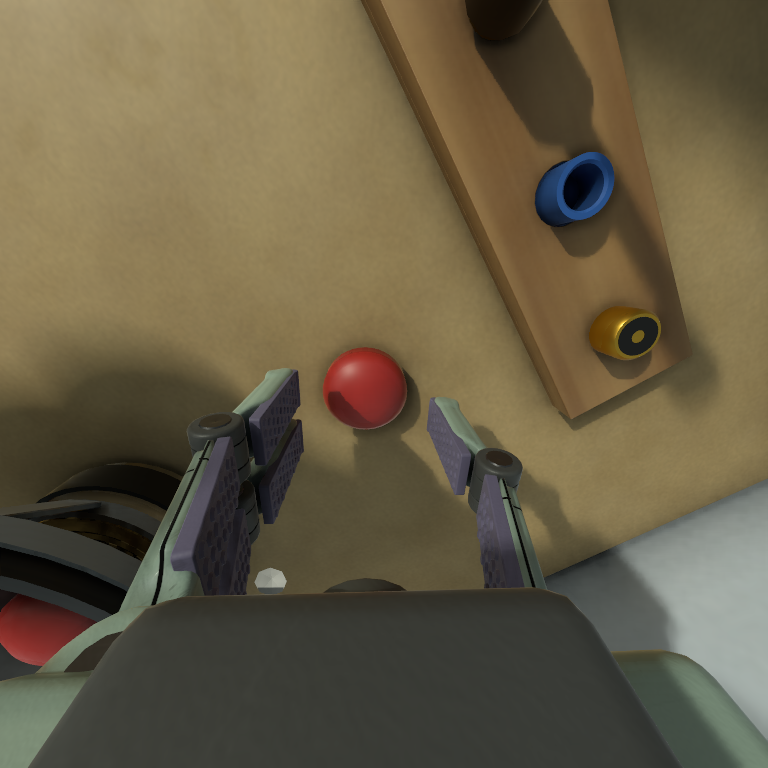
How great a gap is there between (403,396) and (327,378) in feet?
0.143

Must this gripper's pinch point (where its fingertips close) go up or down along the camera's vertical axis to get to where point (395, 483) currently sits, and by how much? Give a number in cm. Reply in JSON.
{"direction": "down", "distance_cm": 4.9}

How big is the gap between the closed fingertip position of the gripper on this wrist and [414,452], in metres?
0.076

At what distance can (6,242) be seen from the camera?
14.1 centimetres

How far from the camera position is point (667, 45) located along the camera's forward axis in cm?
12.6

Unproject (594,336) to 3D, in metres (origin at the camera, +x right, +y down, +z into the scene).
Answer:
(0.104, -0.024, 0.146)

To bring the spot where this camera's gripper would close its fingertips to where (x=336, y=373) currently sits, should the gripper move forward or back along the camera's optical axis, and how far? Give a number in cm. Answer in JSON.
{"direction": "forward", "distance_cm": 2.7}

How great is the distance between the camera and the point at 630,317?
0.132m

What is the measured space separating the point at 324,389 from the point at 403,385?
1.74 inches

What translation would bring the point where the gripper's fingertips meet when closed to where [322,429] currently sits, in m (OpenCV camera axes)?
(-0.031, 0.009, 0.056)

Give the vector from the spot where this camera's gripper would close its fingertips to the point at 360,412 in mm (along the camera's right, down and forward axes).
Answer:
(-5, -5, 31)

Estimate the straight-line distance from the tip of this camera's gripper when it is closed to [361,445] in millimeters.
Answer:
65

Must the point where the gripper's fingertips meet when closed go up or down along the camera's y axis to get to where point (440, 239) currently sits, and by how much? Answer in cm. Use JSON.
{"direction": "up", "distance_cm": 9.3}

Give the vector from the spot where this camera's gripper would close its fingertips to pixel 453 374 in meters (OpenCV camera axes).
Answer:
(0.050, -0.026, 0.046)

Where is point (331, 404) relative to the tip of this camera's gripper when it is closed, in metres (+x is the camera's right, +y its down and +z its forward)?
(-0.021, -0.009, 0.033)

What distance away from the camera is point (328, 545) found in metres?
0.225

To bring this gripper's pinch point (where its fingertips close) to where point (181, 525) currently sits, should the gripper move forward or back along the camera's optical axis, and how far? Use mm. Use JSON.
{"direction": "back", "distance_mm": 77}

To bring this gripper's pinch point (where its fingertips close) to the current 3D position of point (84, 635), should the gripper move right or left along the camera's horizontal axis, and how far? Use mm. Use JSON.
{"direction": "left", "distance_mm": 29}

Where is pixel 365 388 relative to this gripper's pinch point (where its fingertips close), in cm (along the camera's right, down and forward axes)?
(-0.2, -1.8, 2.5)

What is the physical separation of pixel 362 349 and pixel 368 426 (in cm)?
4.4
